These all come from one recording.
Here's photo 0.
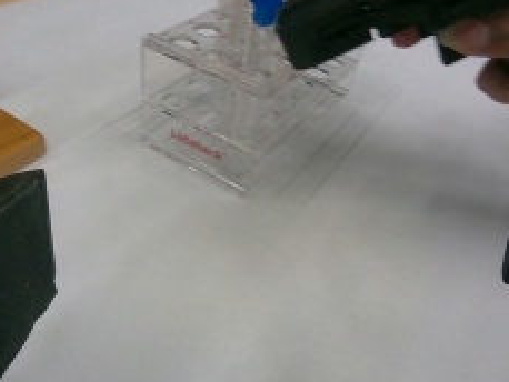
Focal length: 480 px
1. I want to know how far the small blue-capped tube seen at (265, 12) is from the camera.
Somewhere near 22.7 cm.
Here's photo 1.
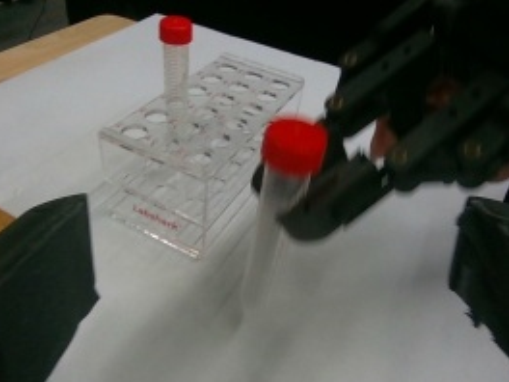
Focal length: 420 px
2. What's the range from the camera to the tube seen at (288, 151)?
13.6 cm from the camera.
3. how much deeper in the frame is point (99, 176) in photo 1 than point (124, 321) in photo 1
Around 9.3 cm, I think.
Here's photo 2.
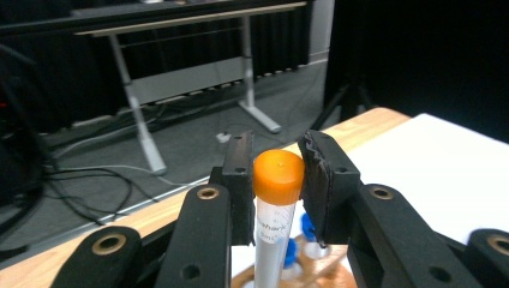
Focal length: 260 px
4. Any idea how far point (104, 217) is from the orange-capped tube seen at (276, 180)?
It comes to 130.2 cm.
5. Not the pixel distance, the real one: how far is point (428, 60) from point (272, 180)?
That's roughly 123.9 cm.
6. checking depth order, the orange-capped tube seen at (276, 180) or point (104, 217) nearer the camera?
That would be the orange-capped tube seen at (276, 180).
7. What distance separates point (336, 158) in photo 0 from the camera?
Approximately 32.5 cm.
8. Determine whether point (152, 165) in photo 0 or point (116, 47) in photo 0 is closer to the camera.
Point (152, 165) in photo 0 is nearer.
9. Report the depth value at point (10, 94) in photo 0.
Close to 32.2 cm.
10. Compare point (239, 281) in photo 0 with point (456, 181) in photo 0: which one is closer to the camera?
Point (239, 281) in photo 0 is nearer the lens.
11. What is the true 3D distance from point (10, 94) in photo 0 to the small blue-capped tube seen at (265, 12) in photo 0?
Around 19.9 cm, point to point.
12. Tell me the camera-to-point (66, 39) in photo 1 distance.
Roughly 56.4 cm.
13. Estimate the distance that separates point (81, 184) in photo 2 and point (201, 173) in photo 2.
62.2 cm
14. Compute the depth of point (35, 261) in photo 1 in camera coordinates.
That's 7.4 cm.
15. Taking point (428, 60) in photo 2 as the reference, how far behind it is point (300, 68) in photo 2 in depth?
I'd say 156.9 cm.
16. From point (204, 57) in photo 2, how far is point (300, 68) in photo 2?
That's roughly 107.6 cm.
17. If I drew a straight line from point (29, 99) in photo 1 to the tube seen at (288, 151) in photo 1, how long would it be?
Approximately 36.7 cm.
